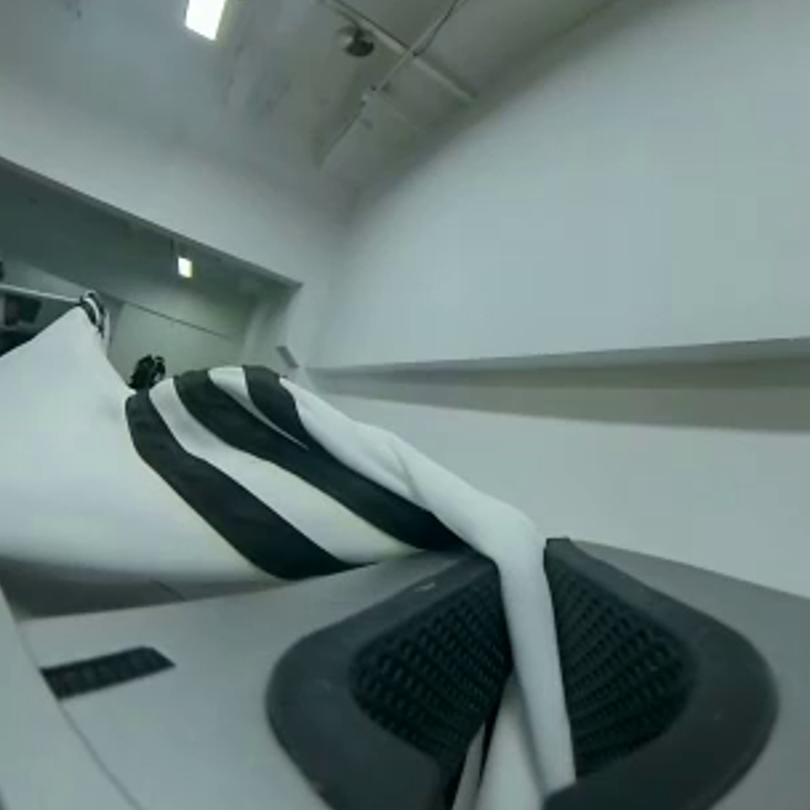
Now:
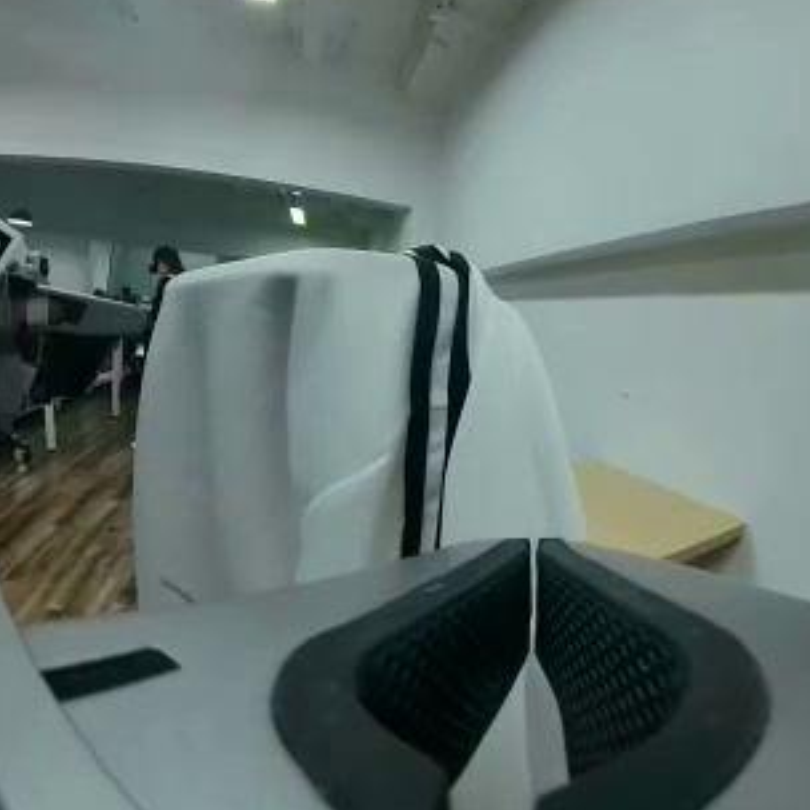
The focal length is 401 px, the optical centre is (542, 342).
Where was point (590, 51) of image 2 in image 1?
[512, 161]
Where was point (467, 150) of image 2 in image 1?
[373, 237]
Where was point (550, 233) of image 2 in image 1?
[446, 338]
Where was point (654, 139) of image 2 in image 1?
[565, 258]
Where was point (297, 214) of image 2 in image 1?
[184, 266]
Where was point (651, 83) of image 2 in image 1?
[569, 202]
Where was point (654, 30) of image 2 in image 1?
[578, 150]
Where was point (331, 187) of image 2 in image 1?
[227, 248]
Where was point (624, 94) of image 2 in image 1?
[541, 208]
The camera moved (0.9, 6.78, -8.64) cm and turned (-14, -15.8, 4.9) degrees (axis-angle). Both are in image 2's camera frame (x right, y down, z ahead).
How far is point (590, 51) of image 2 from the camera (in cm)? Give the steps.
In image 1: (512, 161)
Lens distortion: too large to triangulate
Estimated depth: about 140.1 cm
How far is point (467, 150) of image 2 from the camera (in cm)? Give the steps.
In image 1: (373, 237)
Lens distortion: too large to triangulate
Estimated depth: about 255.8 cm
